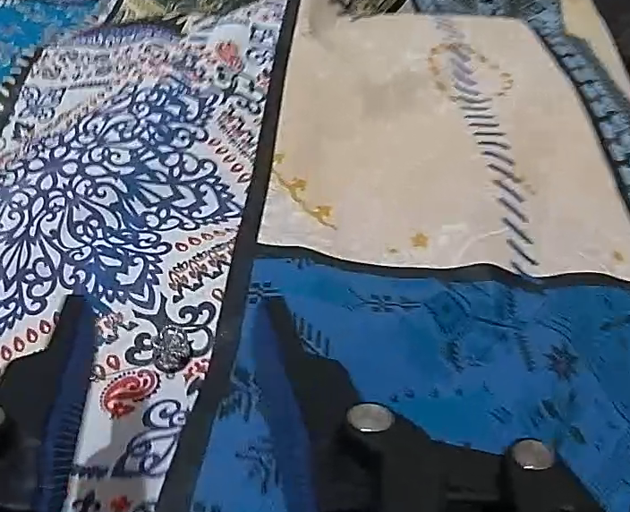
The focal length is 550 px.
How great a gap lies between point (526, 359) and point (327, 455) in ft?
0.34

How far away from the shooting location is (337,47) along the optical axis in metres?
0.28

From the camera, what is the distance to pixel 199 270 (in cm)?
17.3

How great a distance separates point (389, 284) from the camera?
0.591 ft

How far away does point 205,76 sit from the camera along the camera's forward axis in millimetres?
229

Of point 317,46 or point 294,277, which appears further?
point 317,46

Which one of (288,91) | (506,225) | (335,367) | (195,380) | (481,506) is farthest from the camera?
(288,91)

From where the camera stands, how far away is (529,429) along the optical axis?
14.4 cm

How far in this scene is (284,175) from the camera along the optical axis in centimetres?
21.7

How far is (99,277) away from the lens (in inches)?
6.58

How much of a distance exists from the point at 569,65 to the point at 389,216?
0.593ft

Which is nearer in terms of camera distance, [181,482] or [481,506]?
[481,506]

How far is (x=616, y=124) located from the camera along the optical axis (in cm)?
26.3

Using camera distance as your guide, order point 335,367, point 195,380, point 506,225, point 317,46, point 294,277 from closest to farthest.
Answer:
point 335,367, point 195,380, point 294,277, point 506,225, point 317,46

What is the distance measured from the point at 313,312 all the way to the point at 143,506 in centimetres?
7.5

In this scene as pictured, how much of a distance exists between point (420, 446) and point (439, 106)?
0.22m

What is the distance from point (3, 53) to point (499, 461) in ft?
1.22

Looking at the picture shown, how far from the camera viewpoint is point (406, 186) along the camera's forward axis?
22.2cm

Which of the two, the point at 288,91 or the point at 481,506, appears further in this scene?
the point at 288,91

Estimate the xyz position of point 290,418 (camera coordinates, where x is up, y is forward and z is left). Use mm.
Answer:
(-28, 94, 3)

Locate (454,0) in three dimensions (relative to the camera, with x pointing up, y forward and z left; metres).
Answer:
(0.227, 0.466, -0.141)

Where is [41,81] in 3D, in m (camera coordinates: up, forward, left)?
(0.102, 0.284, 0.158)

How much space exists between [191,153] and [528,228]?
137 millimetres
